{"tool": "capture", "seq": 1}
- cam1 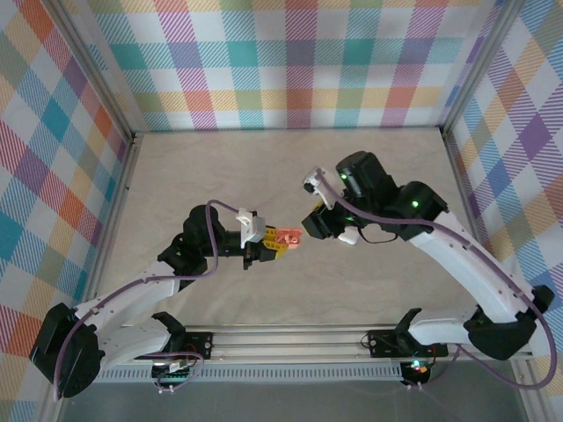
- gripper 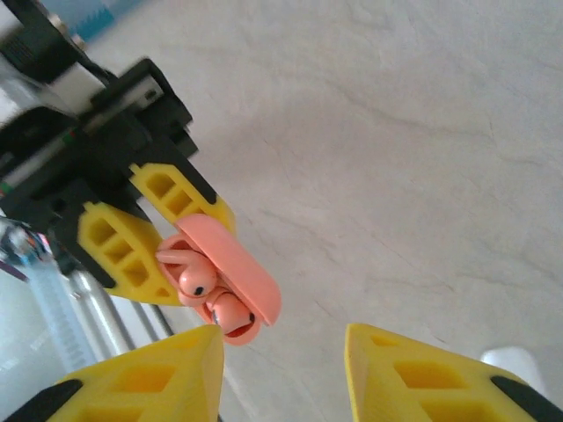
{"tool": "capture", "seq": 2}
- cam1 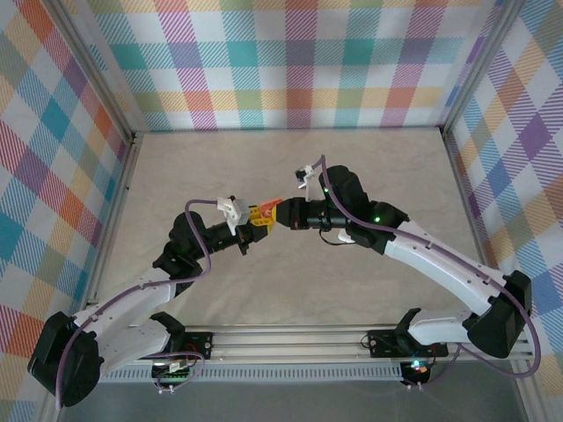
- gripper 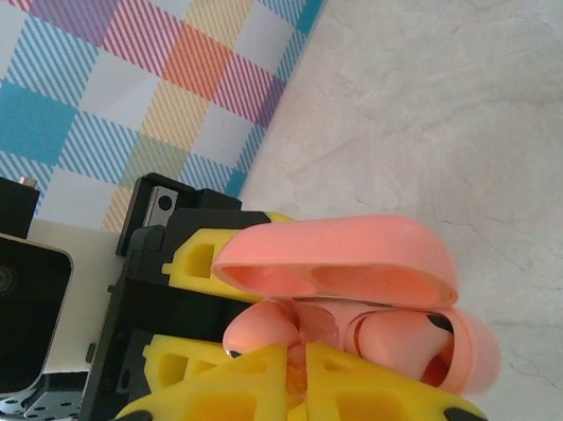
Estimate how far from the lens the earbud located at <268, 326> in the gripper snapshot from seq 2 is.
0.099 m
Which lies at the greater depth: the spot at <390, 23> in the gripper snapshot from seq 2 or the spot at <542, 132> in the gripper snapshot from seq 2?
The spot at <390, 23> in the gripper snapshot from seq 2
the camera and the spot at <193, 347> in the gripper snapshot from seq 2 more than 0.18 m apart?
No
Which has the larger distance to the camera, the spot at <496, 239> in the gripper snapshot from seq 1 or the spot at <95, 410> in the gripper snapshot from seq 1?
The spot at <496, 239> in the gripper snapshot from seq 1
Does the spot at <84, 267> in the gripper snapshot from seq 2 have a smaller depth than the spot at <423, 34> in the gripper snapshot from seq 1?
Yes
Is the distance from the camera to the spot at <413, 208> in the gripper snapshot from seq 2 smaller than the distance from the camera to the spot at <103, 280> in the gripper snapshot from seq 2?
No
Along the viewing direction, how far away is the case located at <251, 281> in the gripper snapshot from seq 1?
0.138 m
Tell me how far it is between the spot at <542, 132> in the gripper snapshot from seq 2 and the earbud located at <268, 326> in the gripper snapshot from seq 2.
0.334 m
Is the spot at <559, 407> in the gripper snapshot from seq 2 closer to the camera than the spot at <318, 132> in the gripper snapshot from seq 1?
Yes
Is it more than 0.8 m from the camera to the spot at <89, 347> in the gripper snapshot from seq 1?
No
